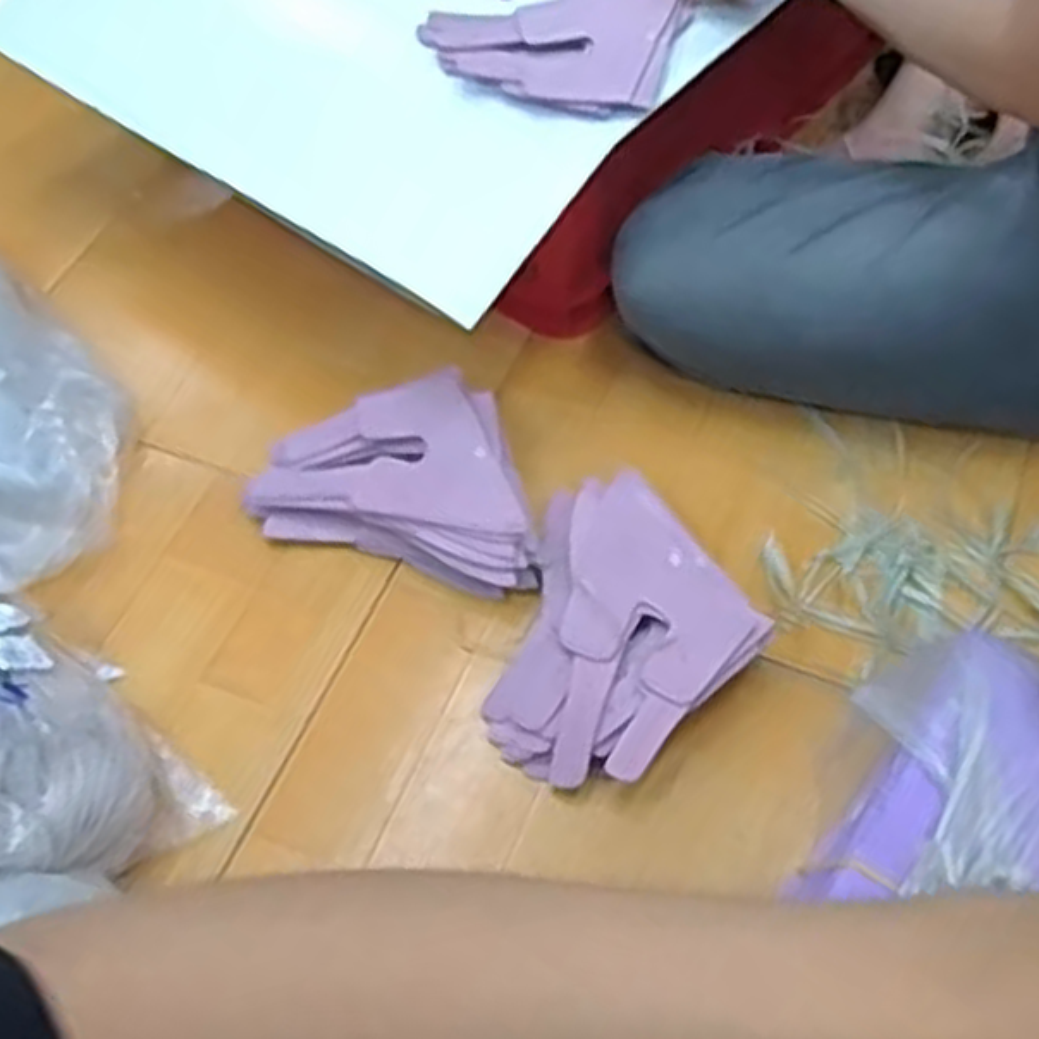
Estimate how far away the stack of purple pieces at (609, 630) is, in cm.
81.3
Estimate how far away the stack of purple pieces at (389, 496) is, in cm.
88.9
